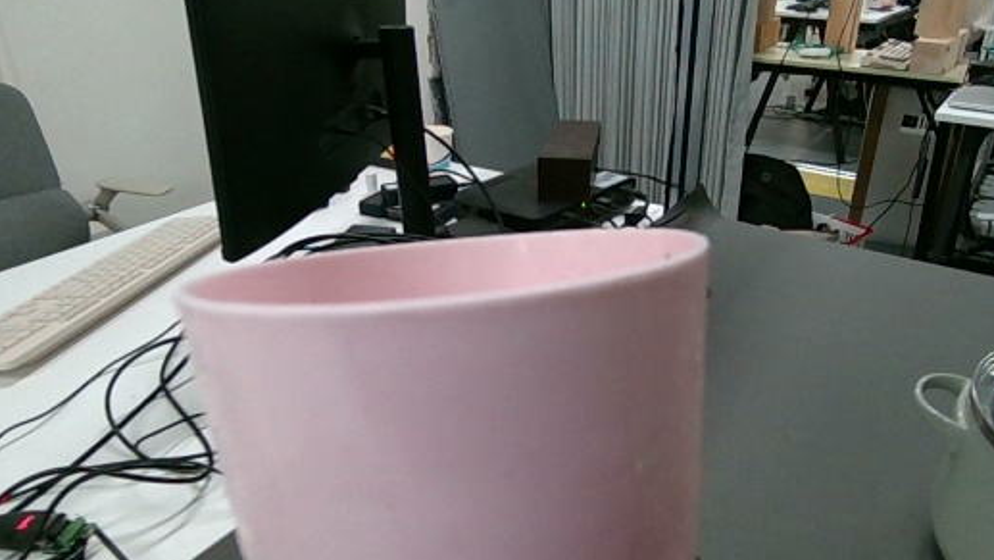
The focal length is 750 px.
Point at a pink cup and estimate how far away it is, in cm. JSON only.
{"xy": [458, 426], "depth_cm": 9.2}
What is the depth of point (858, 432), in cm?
71.2
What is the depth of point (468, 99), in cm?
223.5
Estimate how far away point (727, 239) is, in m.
1.132
